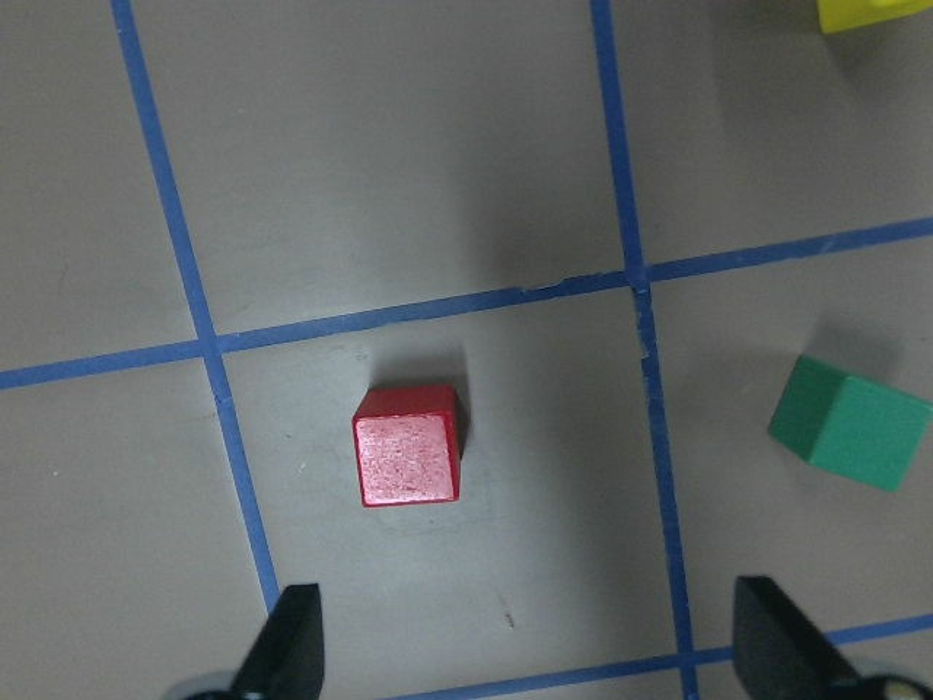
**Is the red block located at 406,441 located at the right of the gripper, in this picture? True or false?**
false

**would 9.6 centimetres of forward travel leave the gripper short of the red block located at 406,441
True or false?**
true

